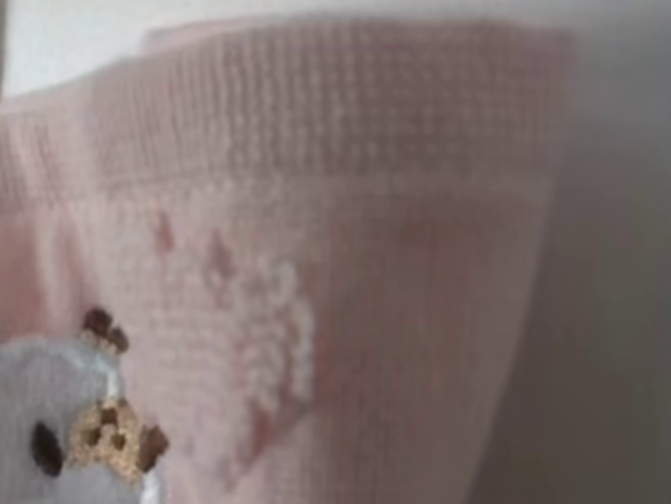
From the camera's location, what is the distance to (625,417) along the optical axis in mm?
148

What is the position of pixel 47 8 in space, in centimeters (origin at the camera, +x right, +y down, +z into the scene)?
(-5.3, -4.5, 20.3)

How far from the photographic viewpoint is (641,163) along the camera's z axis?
0.470 ft

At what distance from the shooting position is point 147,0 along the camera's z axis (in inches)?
7.47

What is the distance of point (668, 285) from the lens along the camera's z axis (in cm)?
14.3

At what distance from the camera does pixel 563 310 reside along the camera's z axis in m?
0.151

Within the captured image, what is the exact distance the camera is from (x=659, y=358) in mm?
144

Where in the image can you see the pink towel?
[166, 345]

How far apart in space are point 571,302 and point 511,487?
0.095 feet

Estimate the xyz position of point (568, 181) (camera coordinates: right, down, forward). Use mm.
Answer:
(31, -9, 149)

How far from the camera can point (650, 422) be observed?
0.478 ft

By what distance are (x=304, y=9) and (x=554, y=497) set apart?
8.2 centimetres

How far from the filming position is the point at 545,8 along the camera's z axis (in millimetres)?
149
